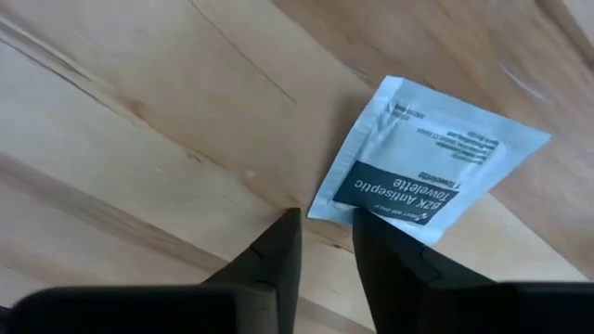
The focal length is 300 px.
<question>my fingertips and the square packet: how far apart?
1: 10.5 cm
2: 6.6 cm
3: 16.8 cm
4: 4.1 cm</question>
<answer>4</answer>
